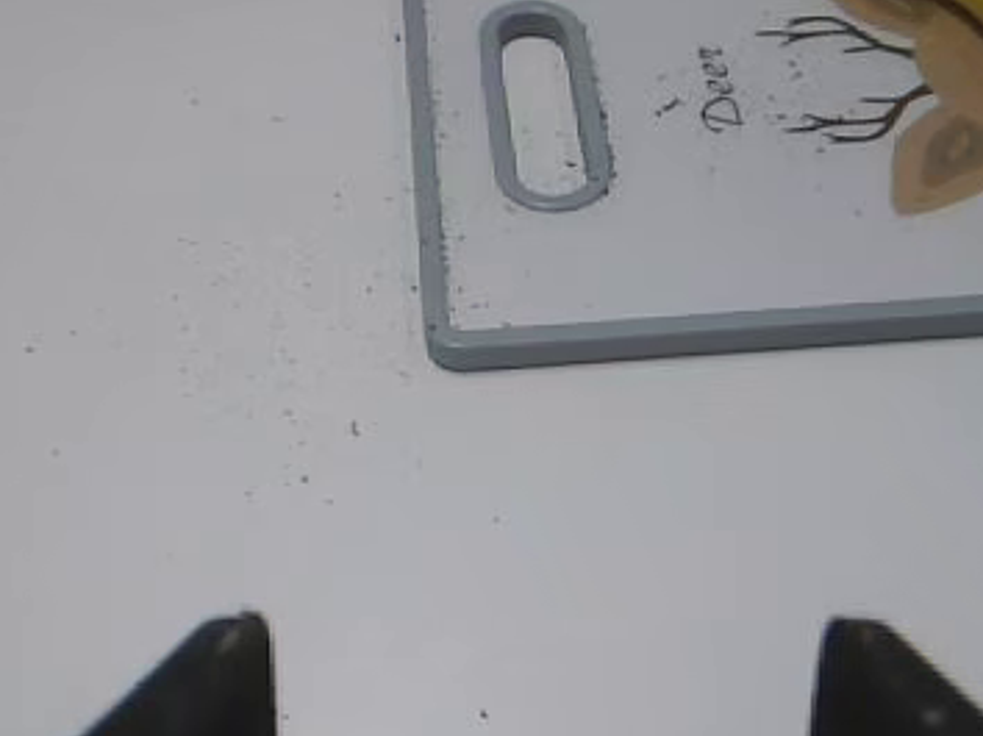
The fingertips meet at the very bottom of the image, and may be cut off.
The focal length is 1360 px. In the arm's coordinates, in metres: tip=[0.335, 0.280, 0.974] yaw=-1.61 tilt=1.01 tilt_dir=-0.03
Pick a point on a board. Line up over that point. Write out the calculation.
Board: pixel (456, 148)
Going straight down, the gripper lands: below the picture
Error right in the picture: about -0.028 m
Error up in the picture: about 0.301 m
Picture right, in the arm's axes = (cos(yaw), sin(yaw)) = (cos(-1.61), sin(-1.61)) = (-0.039, -0.999)
Picture up, in the arm's axes = (-sin(yaw), cos(yaw)) = (0.999, -0.039)
Move = error right * picture right + error up * picture up = -0.028 * (-0.039, -0.999) + 0.301 * (0.999, -0.039) = (0.302, 0.016) m
Target = tip + move = (0.335, 0.280) + (0.302, 0.016) = (0.637, 0.296) m
Length of the move = sqrt(0.302^2 + 0.016^2) = 0.302 m
Lined up before moving (within 0.02 m)? 0.302 >= 0.02, so no
